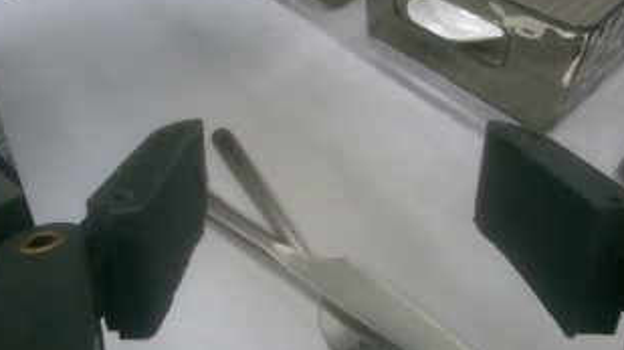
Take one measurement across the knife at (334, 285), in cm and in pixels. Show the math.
True size ≈ 2.0 cm
Endpoints: (326, 299), (350, 262)
Size in pixels = √((350 − 326)² + (299 − 262)²) = 44 px
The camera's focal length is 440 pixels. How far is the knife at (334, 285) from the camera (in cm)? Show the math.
Depth = focal length × true size / size in pixels = 440 × 2.0 / 44 = 20.0 cm
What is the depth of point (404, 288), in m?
0.209
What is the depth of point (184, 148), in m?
0.084
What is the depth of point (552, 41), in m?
0.212
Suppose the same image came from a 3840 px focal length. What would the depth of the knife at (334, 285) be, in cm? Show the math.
Depth = focal length × true size / size in pixels = 3840 × 2.0 / 44 = 174.5 cm
